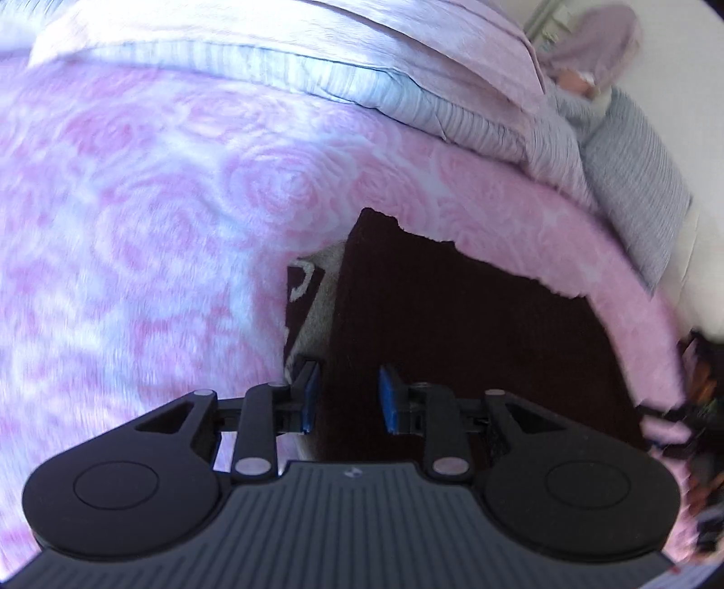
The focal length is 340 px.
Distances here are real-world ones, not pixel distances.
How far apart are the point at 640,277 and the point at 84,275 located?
100.5 cm

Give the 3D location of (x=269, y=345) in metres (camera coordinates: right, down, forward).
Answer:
(-0.054, 0.037, 0.215)

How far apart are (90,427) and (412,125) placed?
517 millimetres

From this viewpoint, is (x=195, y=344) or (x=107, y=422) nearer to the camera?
(x=107, y=422)

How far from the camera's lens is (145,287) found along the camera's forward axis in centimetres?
19.9

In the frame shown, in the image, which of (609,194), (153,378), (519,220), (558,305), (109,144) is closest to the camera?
(153,378)

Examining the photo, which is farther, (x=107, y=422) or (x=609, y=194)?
(x=609, y=194)

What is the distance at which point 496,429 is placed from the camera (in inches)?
2.95

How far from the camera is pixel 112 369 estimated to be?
0.161m

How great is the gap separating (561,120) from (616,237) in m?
0.323

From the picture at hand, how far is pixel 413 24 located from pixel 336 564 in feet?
1.563

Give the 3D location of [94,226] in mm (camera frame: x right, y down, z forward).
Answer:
(-198, -48, 201)

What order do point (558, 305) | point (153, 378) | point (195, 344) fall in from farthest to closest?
1. point (558, 305)
2. point (195, 344)
3. point (153, 378)

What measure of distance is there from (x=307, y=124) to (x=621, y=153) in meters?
0.683

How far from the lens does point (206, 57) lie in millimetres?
330

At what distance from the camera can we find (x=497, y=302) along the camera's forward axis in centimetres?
29.0

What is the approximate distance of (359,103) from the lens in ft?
1.399

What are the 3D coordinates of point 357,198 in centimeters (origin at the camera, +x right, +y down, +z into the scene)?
(0.6, -9.1, 33.3)

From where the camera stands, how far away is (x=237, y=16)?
0.965 feet

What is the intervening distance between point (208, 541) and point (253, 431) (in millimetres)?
35

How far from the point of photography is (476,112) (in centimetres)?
43.5

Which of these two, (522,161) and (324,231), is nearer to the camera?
(324,231)

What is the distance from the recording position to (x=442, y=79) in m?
0.399
